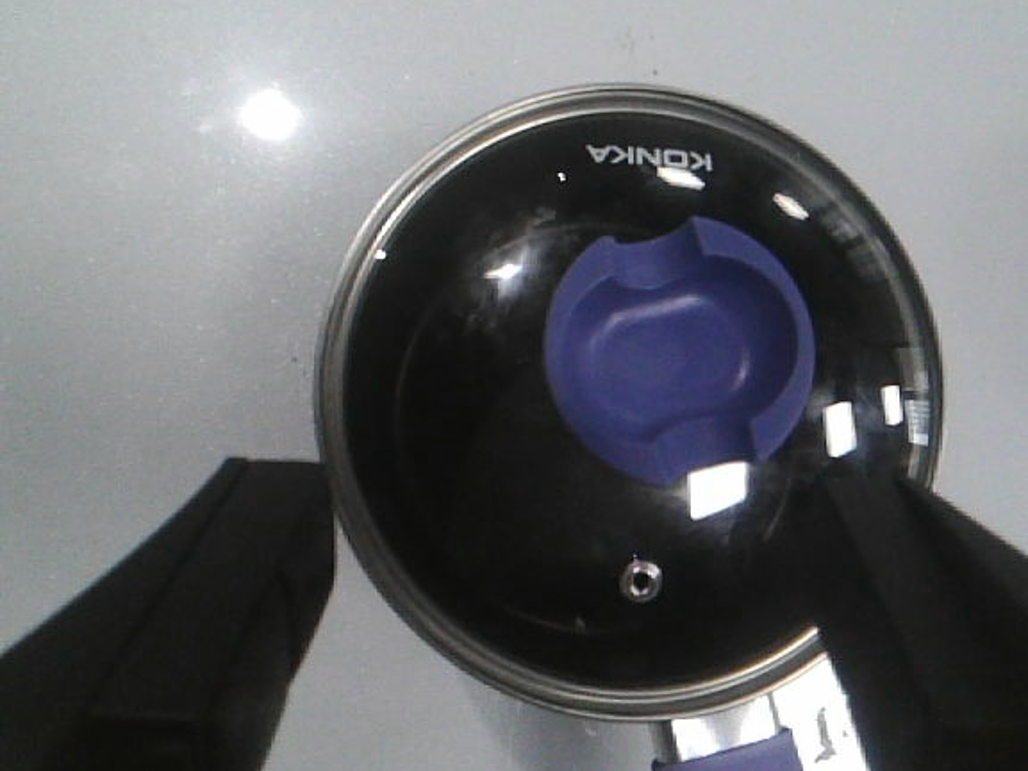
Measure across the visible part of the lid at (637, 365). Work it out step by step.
Physical size ~ 17.3 cm
Opposite edges: (453, 657), (784, 134)
Size in the image = sqrt((784 - 453)**2 + (657 - 134)**2) = 619 px
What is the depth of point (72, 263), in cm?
31.8
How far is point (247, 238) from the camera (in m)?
0.326
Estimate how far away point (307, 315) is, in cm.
32.3
